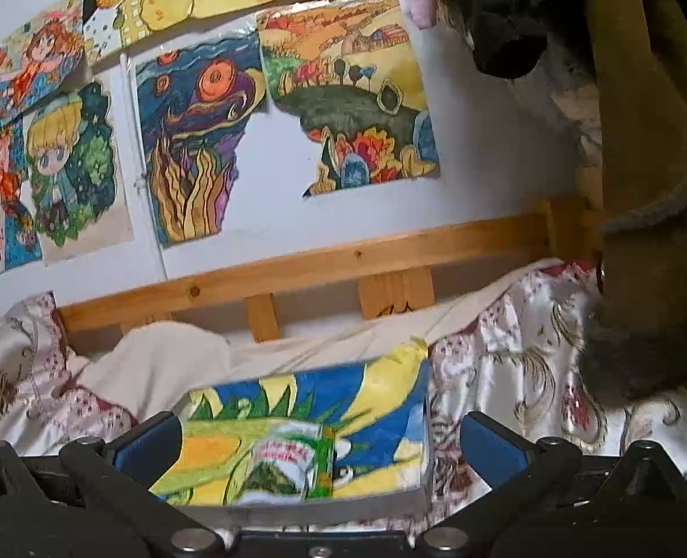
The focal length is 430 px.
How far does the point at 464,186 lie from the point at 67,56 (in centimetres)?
85.6

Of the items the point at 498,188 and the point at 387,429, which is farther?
the point at 498,188

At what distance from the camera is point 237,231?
75.5 centimetres

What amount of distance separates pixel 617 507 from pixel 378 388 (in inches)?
19.01

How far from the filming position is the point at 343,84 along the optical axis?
696 millimetres

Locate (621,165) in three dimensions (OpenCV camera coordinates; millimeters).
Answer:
(220, -94, 282)

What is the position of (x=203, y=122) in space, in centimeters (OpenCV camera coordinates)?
(-25.0, -28.9, 72.4)

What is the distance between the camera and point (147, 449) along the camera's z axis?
0.334ft

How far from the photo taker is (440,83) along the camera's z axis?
2.233 feet

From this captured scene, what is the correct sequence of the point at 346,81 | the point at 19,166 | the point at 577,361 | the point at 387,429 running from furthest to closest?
the point at 19,166, the point at 346,81, the point at 387,429, the point at 577,361

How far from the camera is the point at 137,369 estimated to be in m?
0.624

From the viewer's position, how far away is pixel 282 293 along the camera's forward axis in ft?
2.354

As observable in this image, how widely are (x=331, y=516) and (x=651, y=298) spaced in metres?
0.310

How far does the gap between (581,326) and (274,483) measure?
32.9 cm

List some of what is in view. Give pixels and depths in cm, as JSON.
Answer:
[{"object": "green-white snack bag", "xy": [284, 463], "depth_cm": 40.0}, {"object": "painted tray", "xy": [373, 415], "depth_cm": 48.1}]

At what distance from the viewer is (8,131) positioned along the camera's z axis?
0.747m

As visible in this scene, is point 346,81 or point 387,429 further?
point 346,81

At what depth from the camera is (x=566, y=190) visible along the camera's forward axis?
0.687 m
